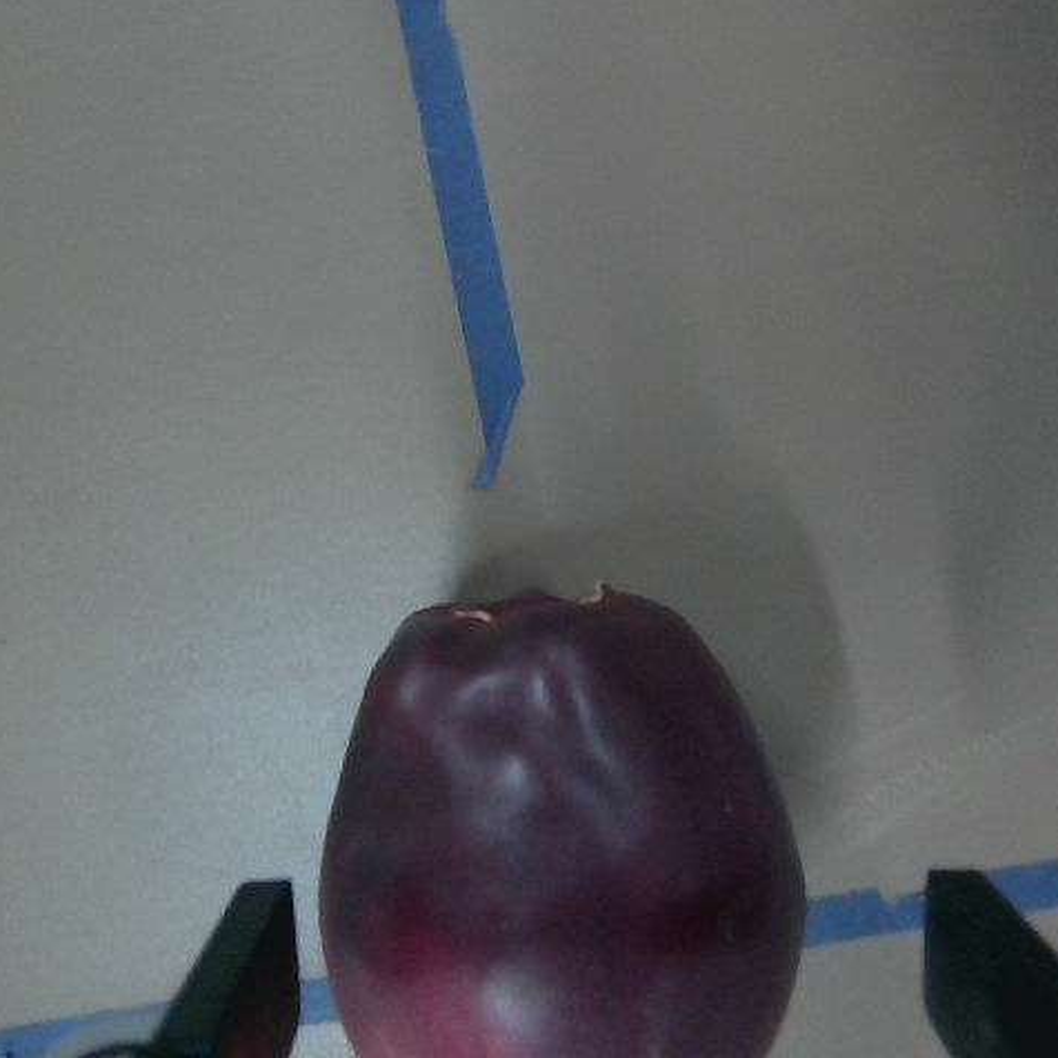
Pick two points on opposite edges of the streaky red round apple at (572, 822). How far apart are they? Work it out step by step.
True size ≈ 7.8 cm
Edge pixels: (330, 822), (790, 822)
Apparent size = 790 - 330 = 460 px
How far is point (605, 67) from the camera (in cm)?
19.4
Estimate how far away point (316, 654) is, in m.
0.210
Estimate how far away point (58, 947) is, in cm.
22.2
